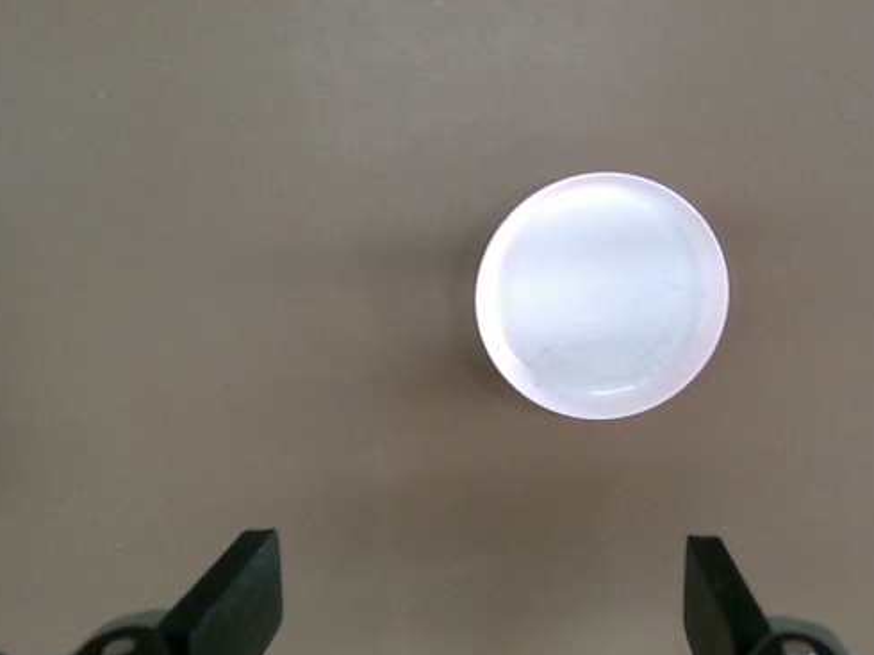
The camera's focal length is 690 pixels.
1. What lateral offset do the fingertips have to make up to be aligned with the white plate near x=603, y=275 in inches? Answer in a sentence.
The lateral shift required before the jaws line up with the white plate is 2.6 in right.
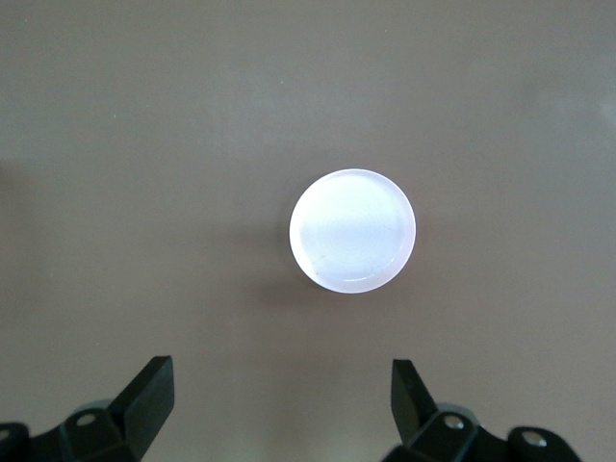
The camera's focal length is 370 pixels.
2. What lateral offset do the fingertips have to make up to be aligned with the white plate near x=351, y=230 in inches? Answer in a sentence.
The lateral shift required before the jaws line up with the white plate is 3.0 in right.
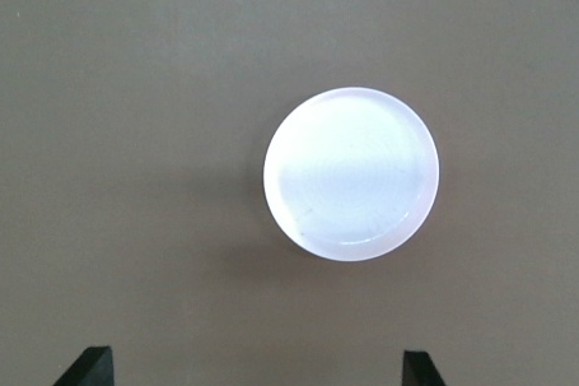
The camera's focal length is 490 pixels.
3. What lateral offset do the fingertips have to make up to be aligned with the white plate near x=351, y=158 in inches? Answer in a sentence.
The lateral shift required before the jaws line up with the white plate is 3.0 in right.
